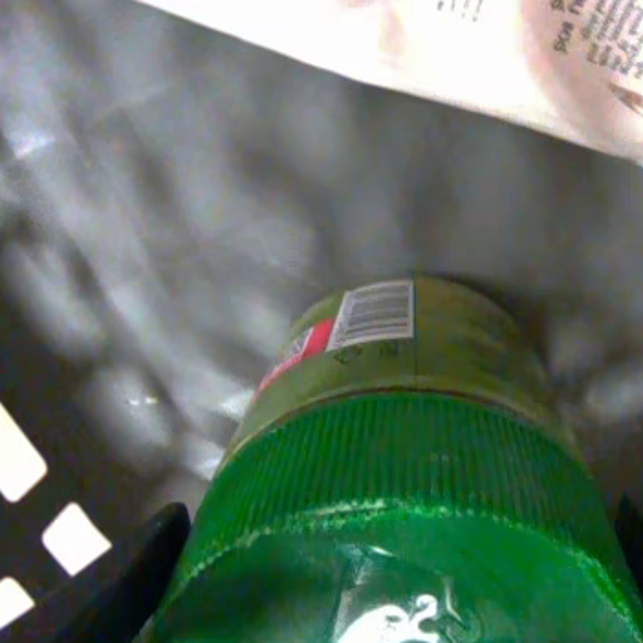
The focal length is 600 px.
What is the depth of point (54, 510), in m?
0.138
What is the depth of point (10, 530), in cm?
12.7
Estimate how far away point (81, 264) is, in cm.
14.1
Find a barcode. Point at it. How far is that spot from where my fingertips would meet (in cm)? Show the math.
Where the fingertips would meet: at (403, 534), depth ≈ 9.5 cm
Barcode: at (376, 314), depth ≈ 11.3 cm
Forward = object depth − fingertip depth = 11.3 − 9.5 = 1.8 cm
Right of the fingertips ≈ -0.5 cm
Down from the fingertips ≈ -3.6 cm
Distance = √(forward² + right² + down²) = √(1.8² + (-0.5)² + (-3.6)²) = 4.1 cm
